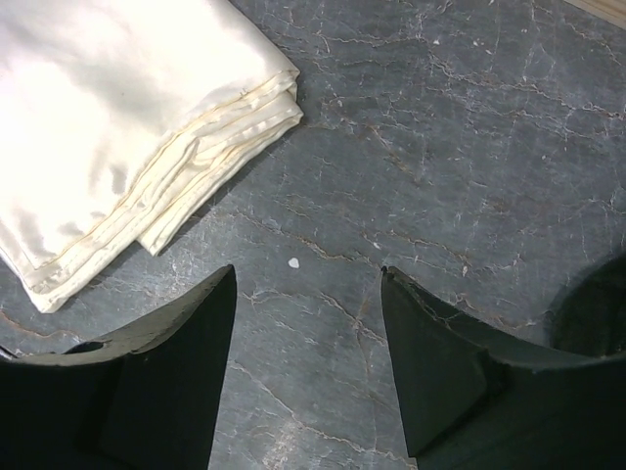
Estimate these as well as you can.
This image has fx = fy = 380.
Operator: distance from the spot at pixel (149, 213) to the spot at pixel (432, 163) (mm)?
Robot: 187 mm.
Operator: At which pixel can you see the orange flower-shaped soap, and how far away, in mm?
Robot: I'd need a view that shows the orange flower-shaped soap, and this one doesn't.
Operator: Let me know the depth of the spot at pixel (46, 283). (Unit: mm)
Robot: 238 mm.
